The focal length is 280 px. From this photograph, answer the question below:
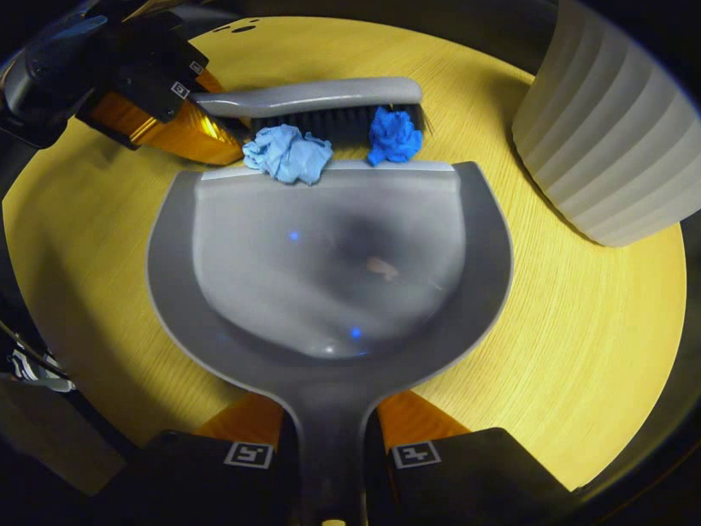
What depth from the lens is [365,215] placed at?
17.0 centimetres

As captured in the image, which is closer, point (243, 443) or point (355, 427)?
point (243, 443)

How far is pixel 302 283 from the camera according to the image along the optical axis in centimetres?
15.8

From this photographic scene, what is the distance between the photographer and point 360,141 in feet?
0.597

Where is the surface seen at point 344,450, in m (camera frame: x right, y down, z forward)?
(0.000, 0.081, 0.081)

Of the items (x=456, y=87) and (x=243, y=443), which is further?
(x=456, y=87)

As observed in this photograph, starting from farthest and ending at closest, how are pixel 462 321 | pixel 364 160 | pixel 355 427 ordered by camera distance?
1. pixel 364 160
2. pixel 462 321
3. pixel 355 427

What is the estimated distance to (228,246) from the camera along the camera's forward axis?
0.530ft

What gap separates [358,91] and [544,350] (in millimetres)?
224

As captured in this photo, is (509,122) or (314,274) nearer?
(314,274)

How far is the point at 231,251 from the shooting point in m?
0.161

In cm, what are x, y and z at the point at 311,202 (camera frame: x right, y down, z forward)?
(-2.5, -4.4, 17.0)

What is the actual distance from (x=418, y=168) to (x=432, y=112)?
0.096m

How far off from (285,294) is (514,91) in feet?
1.289

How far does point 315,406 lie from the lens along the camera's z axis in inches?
4.02

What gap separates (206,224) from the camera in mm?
164

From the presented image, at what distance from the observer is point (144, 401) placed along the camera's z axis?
122 millimetres

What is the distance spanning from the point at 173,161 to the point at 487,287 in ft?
0.836

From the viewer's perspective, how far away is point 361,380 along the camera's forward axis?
12.1 cm

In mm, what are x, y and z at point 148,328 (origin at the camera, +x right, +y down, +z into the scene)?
(-131, 50, 138)

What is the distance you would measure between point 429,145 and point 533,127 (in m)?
0.096

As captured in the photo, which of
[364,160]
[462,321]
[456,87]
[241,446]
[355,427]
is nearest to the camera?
[241,446]

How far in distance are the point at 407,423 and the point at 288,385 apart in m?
0.058
